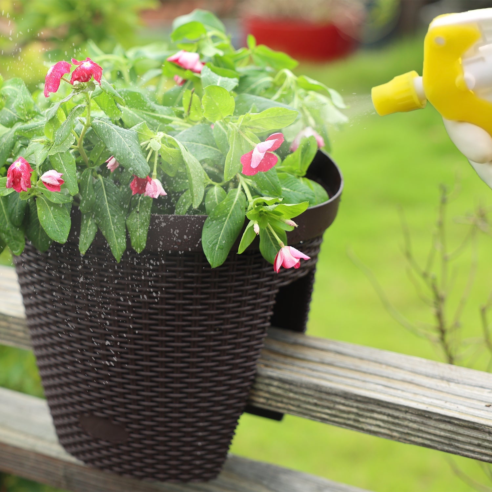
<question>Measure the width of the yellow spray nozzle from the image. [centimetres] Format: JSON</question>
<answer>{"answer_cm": 2.7}</answer>
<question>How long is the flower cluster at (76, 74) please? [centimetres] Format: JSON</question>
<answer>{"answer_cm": 4.5}</answer>
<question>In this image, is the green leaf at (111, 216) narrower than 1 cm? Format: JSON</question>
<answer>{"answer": false}</answer>
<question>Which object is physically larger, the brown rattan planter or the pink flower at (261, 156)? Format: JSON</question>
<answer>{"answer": "brown rattan planter"}</answer>
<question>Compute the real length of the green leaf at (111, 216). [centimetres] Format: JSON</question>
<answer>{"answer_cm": 7.1}</answer>
